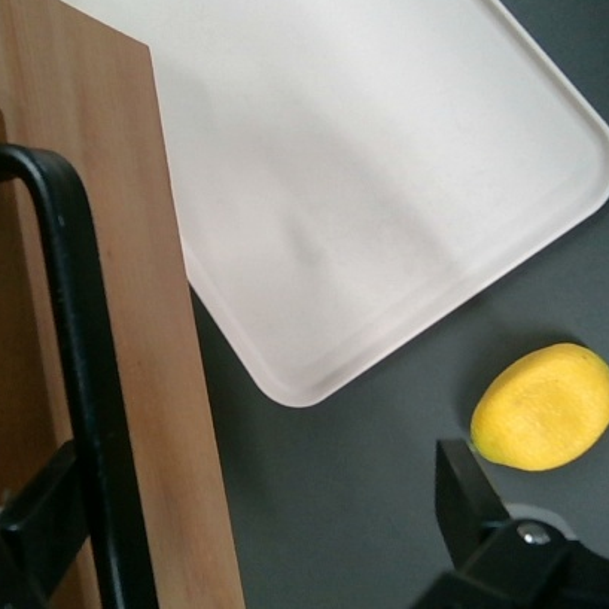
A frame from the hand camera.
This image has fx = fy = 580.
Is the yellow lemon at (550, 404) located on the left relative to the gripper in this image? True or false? false
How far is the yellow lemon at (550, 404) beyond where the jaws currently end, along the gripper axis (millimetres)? 144
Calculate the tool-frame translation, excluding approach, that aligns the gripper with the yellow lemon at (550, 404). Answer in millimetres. right by 143 / down by 46
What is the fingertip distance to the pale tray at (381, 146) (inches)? 9.8
